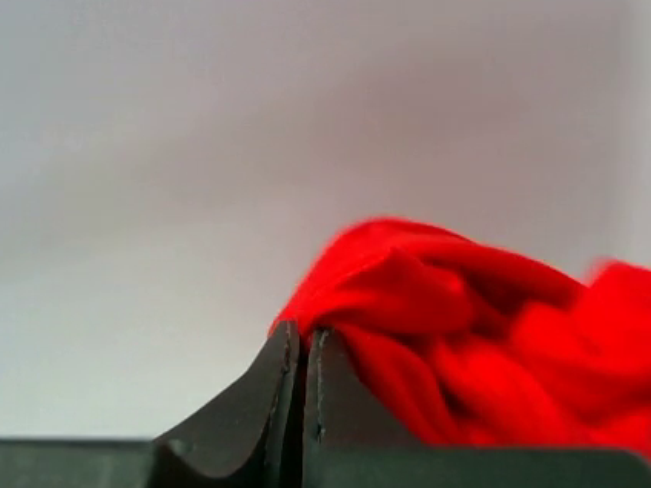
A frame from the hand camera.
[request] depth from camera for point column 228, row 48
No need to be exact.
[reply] The estimated depth of point column 228, row 48 from the camera is 34 cm.
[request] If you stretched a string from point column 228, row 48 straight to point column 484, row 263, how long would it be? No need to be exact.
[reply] The actual distance between point column 228, row 48 and point column 484, row 263 is close to 24 cm.
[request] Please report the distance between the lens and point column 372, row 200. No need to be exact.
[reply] The depth of point column 372, row 200 is 43 cm.
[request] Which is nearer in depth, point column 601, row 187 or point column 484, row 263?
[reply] Out of point column 601, row 187 and point column 484, row 263, closest to the camera is point column 484, row 263.
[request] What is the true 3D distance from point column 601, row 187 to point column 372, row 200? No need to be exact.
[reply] Straight-line distance, point column 601, row 187 to point column 372, row 200: 17 cm.
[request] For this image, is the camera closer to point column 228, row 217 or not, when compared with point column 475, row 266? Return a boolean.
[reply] False
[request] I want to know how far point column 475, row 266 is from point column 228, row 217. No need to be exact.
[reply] Point column 475, row 266 and point column 228, row 217 are 30 cm apart.
